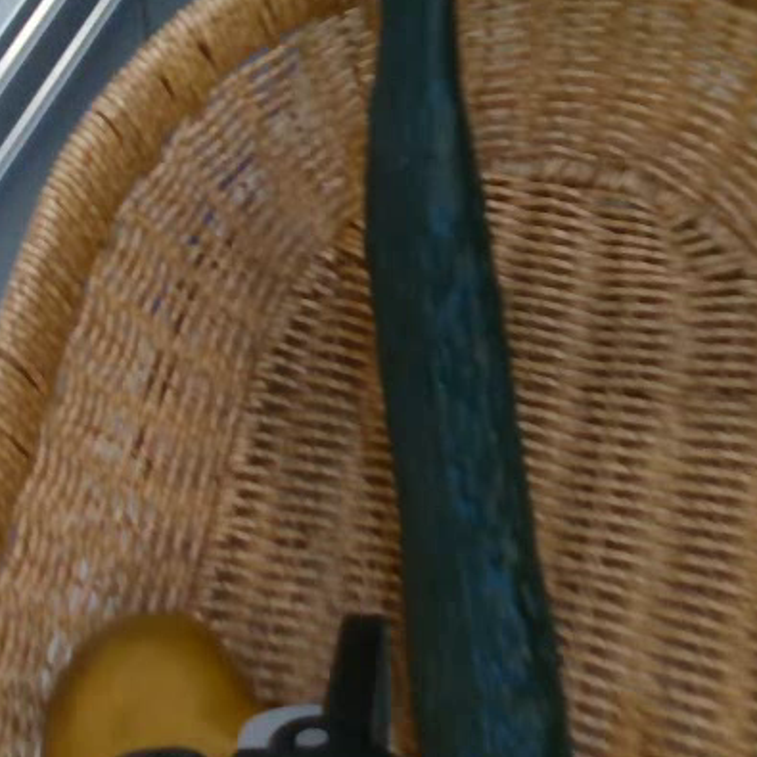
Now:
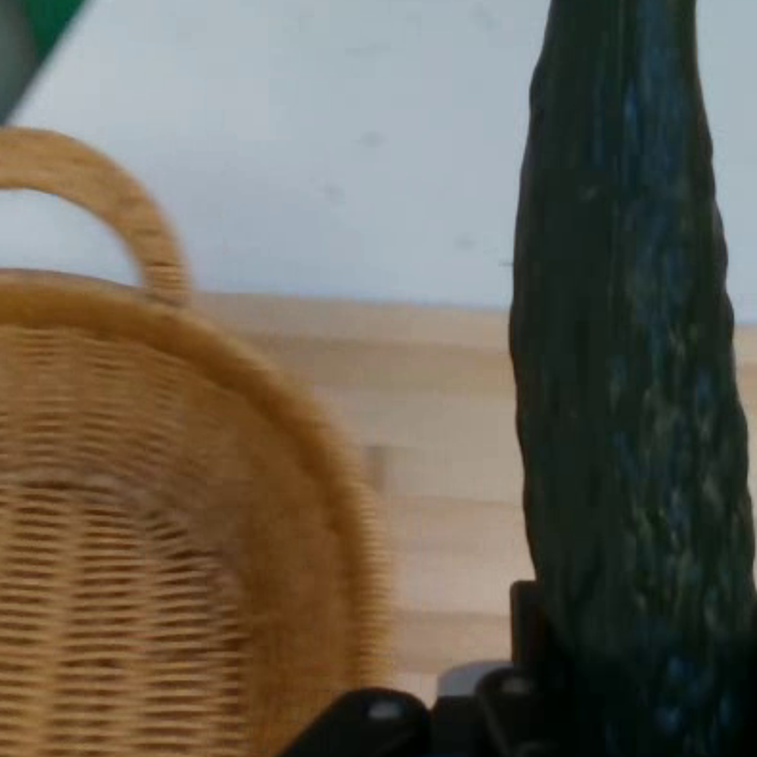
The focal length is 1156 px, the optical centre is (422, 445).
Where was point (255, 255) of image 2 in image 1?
out of view
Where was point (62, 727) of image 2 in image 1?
[589, 459]
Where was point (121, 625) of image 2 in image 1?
[654, 352]
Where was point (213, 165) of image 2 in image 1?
out of view
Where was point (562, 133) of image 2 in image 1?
moved
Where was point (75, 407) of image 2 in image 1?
[603, 85]
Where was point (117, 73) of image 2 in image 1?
out of view
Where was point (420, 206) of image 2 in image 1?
out of view
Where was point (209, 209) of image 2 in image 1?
out of view
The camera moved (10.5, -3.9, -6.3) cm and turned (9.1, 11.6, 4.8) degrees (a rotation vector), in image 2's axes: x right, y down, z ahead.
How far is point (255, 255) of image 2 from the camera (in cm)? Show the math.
Match in image 1: out of view, so can't triangulate
Depth by eye: about 51.4 cm
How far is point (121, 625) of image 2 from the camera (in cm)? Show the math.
Match in image 1: (654, 352)
Lens distortion: small
Without the rotation = (654, 352) rotated by (-9.1, -11.6, -4.8) degrees = (416, 527)
Parallax in x = 416 - 121 = 295 px
Pixels from centre = 416 - 422 = -6 px
Depth = (focal length * move right - pixels from centre * move ahead) / parallax = (1156 * 10.5 - (-6) * (-6.3)) / 295 = (12138 - 37.8) / 295 = 12100.2 / 295 = 41.0 cm
